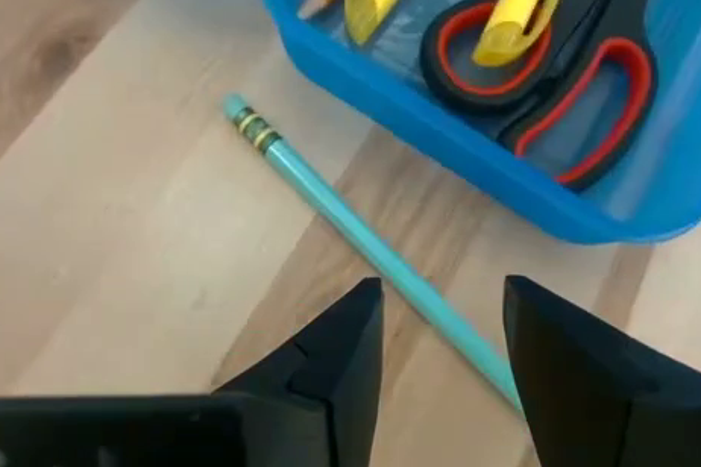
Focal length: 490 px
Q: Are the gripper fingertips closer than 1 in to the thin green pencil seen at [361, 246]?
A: no
